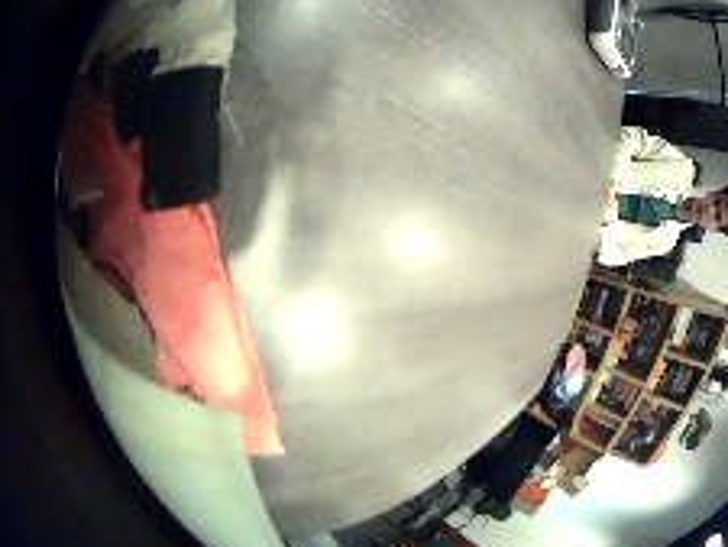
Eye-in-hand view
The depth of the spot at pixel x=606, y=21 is 8.2cm.
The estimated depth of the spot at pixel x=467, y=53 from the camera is 11.3cm.
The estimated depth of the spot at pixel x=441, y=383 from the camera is 24.1cm.
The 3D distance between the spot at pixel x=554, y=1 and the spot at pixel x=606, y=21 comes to 10.1cm.
